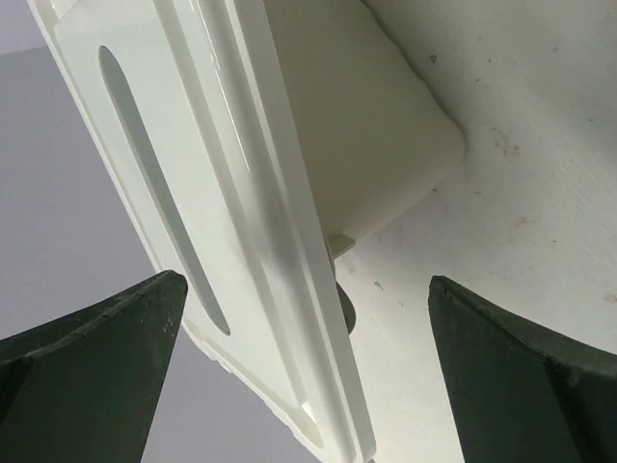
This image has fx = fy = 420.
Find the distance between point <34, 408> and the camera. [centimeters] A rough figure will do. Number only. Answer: 7
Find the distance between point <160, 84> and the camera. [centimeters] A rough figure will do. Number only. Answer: 16
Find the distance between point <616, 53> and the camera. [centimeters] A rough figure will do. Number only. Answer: 17
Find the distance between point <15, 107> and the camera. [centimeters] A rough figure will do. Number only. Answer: 69
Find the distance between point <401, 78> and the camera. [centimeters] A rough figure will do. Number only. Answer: 24
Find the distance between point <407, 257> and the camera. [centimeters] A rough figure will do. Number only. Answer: 34
